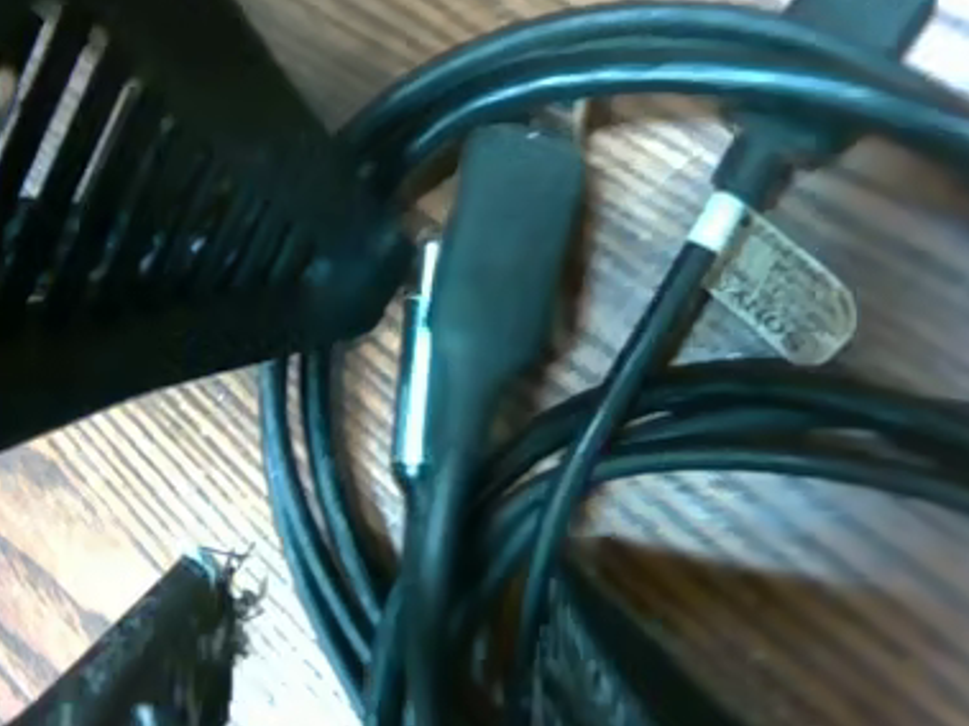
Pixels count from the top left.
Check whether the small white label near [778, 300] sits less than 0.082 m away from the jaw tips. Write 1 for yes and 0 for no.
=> 1
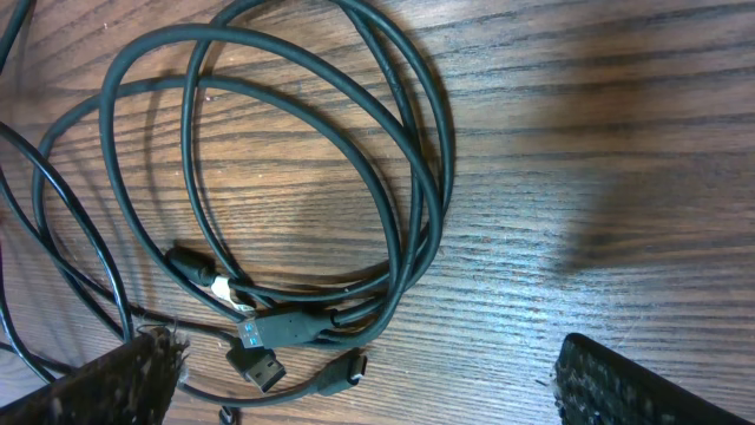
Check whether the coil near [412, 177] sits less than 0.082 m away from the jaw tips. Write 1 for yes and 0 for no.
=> 1
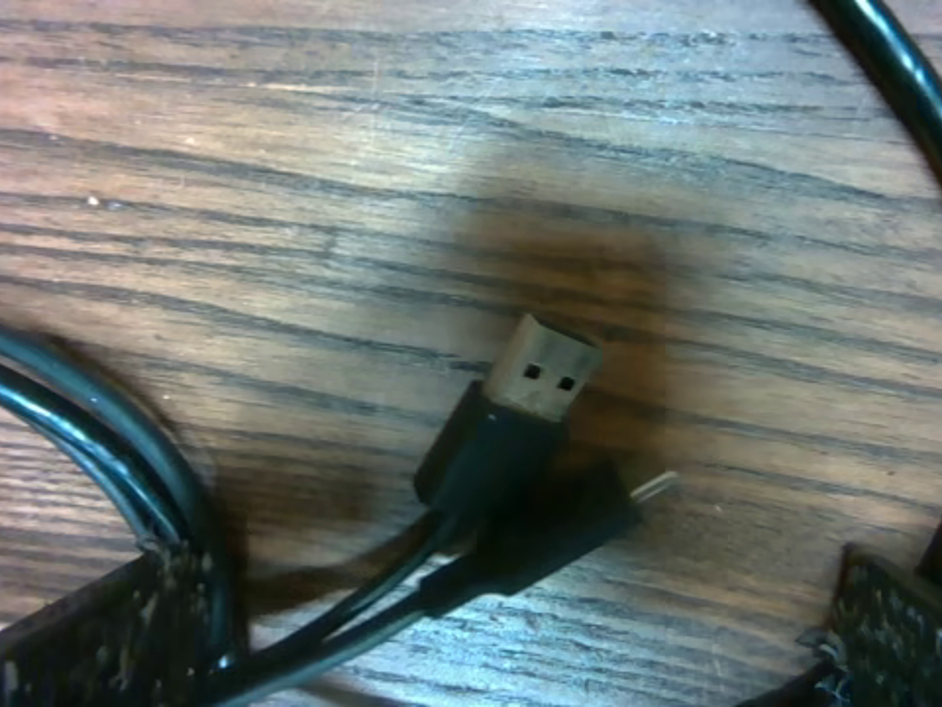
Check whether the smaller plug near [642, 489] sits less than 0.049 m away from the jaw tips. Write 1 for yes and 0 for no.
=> 1
